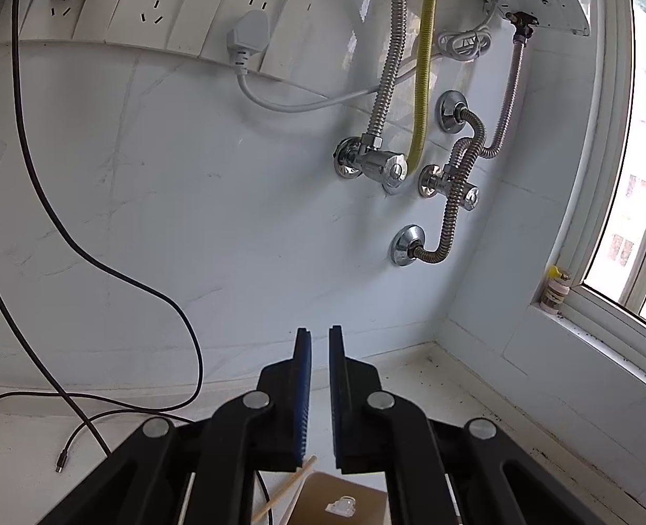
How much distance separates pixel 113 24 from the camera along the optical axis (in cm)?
15.7

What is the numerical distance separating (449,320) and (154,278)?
556mm

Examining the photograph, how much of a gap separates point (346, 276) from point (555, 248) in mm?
385

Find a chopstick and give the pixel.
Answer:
[284,489]

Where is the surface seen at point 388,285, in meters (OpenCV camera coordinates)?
(0.099, 0.034, 0.477)

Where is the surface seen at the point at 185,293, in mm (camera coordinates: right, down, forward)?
(-142, 32, 310)

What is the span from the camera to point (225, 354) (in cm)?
37.1

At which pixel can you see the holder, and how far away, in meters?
(328, 513), 0.177 meters

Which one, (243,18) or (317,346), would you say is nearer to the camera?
(243,18)

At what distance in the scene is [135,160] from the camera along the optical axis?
0.751 ft

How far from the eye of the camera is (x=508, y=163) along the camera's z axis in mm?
516

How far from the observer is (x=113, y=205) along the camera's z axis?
0.234m

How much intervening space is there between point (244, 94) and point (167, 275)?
187 millimetres

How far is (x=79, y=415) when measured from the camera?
26.8 centimetres

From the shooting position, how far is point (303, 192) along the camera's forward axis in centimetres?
33.2

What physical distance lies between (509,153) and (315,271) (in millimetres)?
441

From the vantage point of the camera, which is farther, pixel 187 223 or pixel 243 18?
pixel 187 223

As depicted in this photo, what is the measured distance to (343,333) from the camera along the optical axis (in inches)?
18.56

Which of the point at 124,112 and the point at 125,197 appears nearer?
the point at 124,112
